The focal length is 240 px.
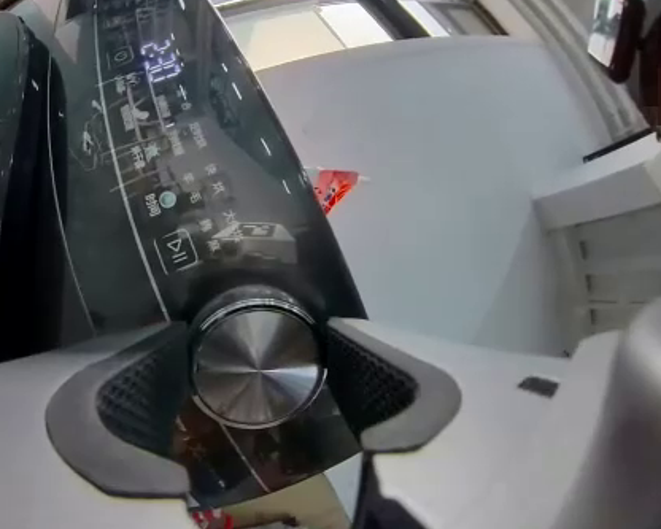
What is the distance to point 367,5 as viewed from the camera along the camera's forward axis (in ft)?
4.377

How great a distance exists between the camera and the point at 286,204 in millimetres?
104

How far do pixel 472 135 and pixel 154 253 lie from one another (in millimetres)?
1507

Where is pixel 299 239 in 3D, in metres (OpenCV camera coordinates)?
(-0.014, -0.011, 0.108)

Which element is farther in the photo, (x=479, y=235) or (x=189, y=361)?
(x=479, y=235)

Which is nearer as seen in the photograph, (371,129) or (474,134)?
(371,129)

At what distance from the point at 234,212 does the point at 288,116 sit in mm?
968

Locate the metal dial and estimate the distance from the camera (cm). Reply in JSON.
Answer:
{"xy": [258, 362], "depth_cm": 9.2}

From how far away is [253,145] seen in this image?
0.316 ft

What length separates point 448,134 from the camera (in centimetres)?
109.1

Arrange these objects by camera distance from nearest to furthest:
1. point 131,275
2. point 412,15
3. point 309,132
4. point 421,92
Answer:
1. point 131,275
2. point 309,132
3. point 421,92
4. point 412,15

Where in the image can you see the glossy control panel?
(159,131)

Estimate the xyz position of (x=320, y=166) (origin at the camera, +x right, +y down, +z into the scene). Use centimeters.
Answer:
(-2.9, -38.6, 90.0)

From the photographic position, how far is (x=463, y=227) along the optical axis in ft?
3.594

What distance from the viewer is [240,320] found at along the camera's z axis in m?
0.089

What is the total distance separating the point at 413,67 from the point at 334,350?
151.5 cm

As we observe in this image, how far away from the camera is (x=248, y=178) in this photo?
0.097 m

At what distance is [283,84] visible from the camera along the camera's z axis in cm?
84.6

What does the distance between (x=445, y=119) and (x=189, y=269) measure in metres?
1.402
